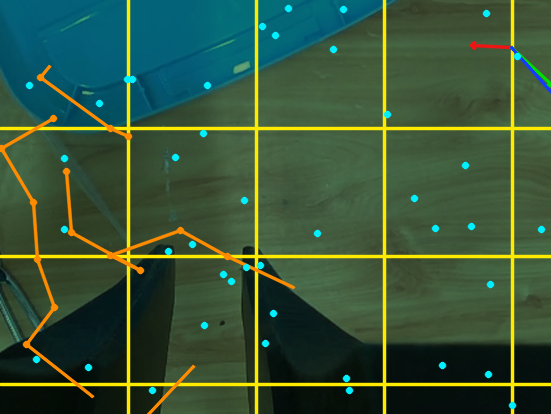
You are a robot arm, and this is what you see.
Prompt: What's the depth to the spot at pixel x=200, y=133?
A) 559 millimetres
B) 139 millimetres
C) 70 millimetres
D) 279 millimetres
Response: D)

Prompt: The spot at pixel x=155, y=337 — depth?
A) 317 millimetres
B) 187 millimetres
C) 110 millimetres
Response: C)

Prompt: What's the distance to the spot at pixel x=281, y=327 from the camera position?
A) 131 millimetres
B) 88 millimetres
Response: B)

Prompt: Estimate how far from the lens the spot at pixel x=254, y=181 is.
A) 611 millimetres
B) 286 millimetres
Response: B)

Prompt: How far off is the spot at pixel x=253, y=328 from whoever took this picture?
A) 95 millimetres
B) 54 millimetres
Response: A)

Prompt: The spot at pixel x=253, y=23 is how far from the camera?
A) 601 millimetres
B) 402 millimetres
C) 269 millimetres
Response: C)

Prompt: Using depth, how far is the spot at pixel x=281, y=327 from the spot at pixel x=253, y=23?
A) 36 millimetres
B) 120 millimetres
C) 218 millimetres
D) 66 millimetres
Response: C)

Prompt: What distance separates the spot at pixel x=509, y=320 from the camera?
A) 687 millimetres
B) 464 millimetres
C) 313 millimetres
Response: C)

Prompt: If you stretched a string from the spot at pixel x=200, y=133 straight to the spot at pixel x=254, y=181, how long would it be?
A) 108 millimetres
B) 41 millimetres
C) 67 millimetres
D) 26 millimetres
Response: B)

